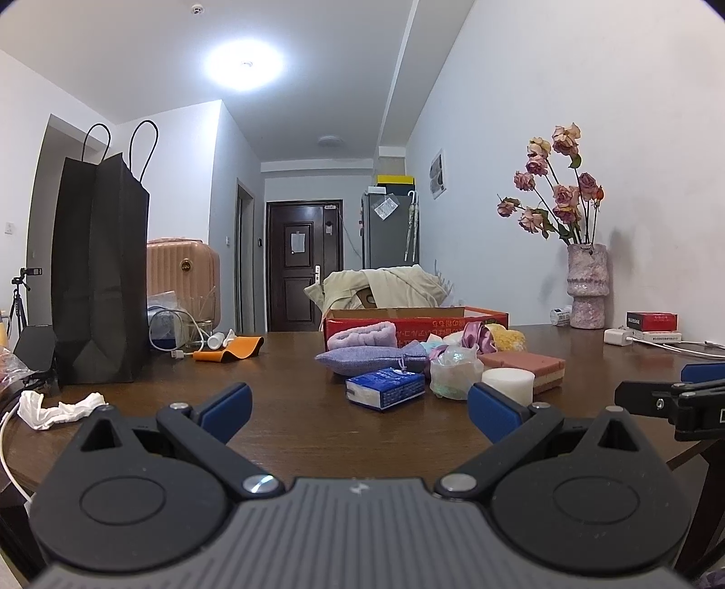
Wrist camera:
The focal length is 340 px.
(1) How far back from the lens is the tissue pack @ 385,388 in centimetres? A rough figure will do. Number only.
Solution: 33
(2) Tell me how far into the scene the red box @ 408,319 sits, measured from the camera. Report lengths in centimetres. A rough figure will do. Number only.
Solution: 56
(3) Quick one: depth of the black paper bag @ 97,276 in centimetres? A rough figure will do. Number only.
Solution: 36
